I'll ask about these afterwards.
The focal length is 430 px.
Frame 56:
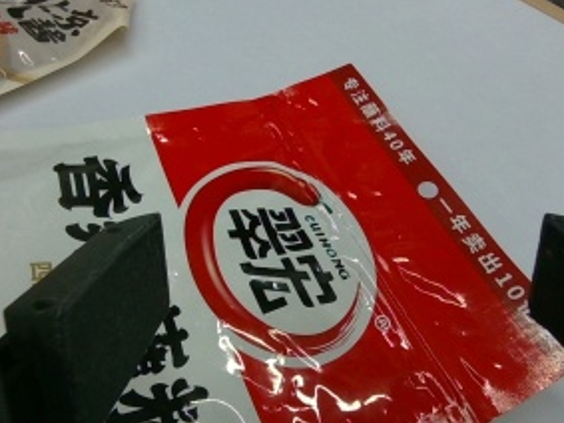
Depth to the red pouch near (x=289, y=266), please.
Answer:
It's 6.0 inches away.
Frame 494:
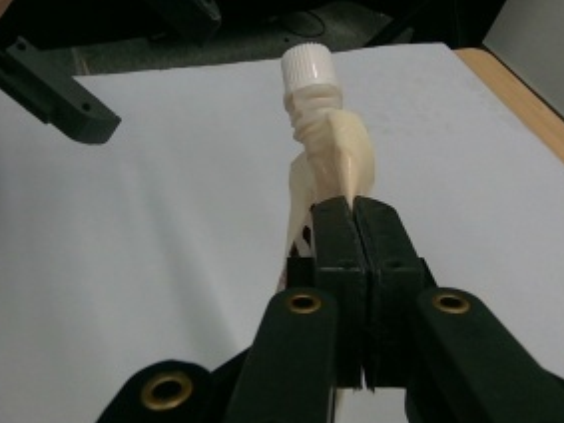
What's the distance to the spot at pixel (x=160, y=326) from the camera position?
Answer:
Roughly 10.6 inches.
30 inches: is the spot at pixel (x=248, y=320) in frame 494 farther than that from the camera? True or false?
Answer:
False.
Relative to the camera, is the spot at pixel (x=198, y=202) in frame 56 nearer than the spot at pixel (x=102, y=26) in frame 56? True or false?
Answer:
True.
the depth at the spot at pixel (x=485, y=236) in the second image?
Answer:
Approximately 13.4 inches.
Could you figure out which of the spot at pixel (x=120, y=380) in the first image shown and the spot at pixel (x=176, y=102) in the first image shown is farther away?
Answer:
It's the spot at pixel (x=176, y=102) in the first image shown.
